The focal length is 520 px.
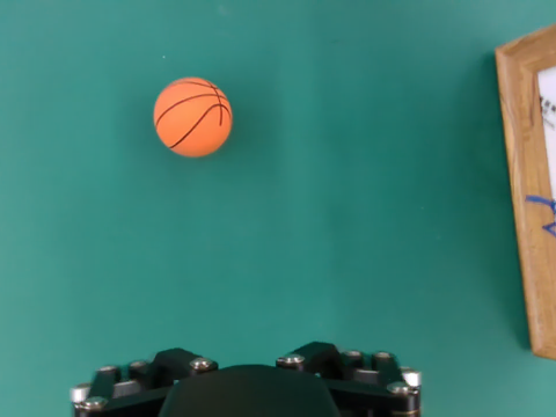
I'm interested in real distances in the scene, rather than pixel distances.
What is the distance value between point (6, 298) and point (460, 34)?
0.452 meters

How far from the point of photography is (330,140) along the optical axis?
1.495ft

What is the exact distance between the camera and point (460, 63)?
1.516ft

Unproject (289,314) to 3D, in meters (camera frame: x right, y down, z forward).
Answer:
(0.009, 0.091, 0.448)

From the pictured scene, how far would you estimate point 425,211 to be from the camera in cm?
45.6

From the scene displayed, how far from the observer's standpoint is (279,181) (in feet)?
1.485

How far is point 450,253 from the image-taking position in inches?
17.89

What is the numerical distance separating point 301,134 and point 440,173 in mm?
123

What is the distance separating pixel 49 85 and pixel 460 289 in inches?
15.55

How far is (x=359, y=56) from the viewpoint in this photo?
1.508ft

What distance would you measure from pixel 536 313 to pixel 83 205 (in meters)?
0.387

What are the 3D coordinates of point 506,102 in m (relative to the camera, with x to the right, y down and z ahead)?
(0.190, -0.088, 0.449)

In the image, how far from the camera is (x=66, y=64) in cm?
45.0

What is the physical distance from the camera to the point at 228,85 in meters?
0.455

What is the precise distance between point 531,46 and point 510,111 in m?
0.052

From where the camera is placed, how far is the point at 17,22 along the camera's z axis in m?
0.451

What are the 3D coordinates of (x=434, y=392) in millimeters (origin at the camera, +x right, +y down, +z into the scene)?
(132, 155, 449)

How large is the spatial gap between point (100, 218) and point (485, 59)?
359 millimetres
